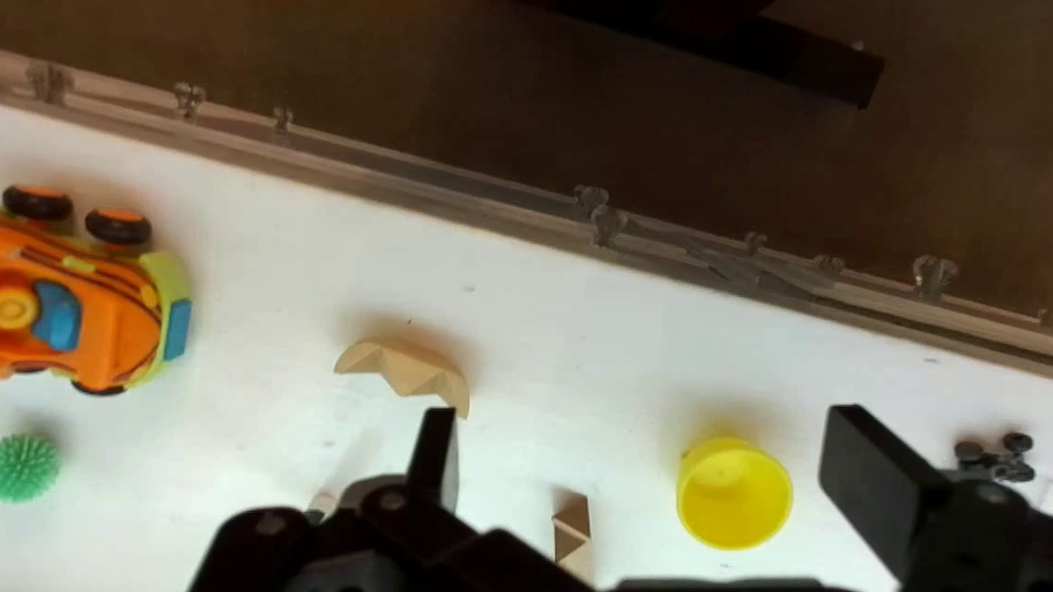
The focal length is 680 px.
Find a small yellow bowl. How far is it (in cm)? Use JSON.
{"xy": [735, 493], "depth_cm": 36.1}
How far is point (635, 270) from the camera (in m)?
0.35
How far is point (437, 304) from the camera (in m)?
0.36
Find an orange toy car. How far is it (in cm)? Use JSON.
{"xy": [55, 298], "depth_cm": 32.5}
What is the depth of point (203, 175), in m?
0.35
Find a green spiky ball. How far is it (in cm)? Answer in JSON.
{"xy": [18, 467], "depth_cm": 37.0}
